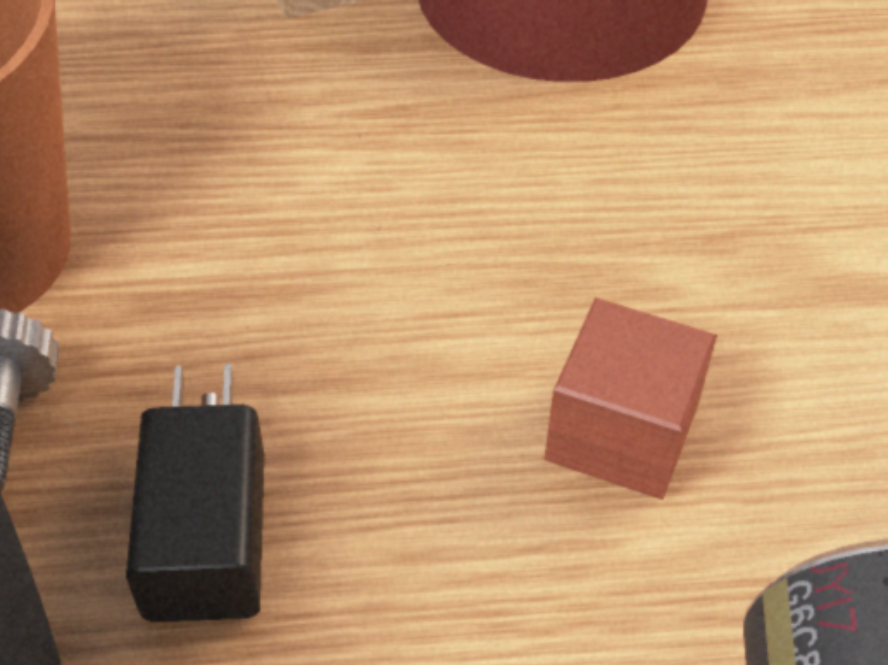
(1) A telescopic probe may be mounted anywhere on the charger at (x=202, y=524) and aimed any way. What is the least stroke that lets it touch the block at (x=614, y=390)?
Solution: Roughly 7.3 cm
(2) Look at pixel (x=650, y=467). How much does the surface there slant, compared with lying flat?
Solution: Roughly 90°
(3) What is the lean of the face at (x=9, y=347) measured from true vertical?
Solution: Roughly 1°
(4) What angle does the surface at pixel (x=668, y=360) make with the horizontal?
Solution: Roughly 0°
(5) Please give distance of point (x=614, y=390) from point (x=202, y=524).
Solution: Roughly 10.5 cm
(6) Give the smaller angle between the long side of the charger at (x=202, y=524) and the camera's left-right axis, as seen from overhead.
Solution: Roughly 87°
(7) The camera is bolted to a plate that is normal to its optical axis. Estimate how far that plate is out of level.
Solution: Roughly 39°
